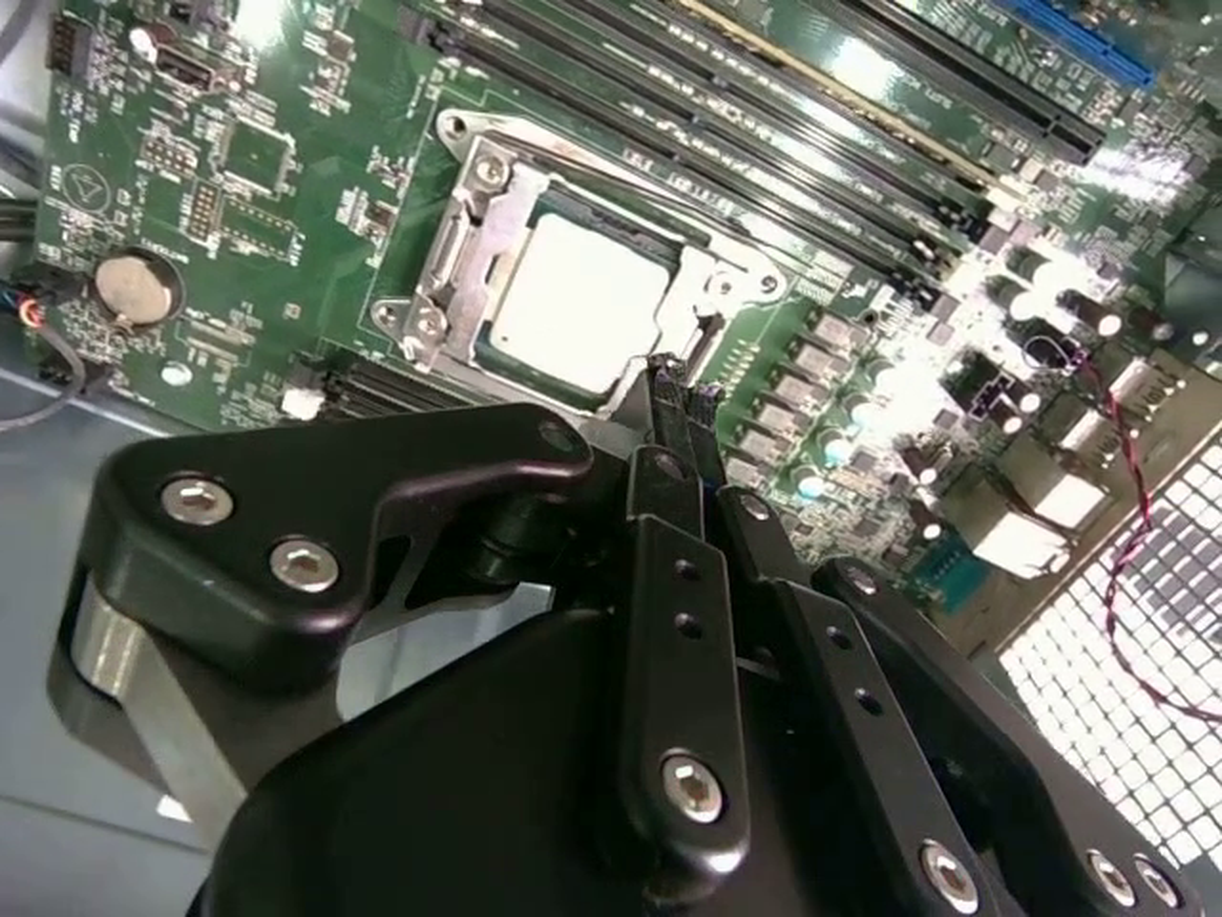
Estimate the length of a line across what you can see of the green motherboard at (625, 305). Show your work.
True span ≈ 31.8 cm
Edge pixels: (63, 305), (1159, 305)
Span in the image = 1159 - 63 = 1096 px
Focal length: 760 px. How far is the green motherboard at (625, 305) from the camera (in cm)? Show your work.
Depth = focal length * true span / span in the image = 760 * 31.8 / 1096 = 22.1 cm
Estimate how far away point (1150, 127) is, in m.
0.19
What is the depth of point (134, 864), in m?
0.33
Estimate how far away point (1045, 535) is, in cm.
22.1
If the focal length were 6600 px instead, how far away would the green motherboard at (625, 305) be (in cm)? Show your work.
Depth = focal length * true span / span in the image = 6600 * 31.8 / 1096 = 191.5 cm
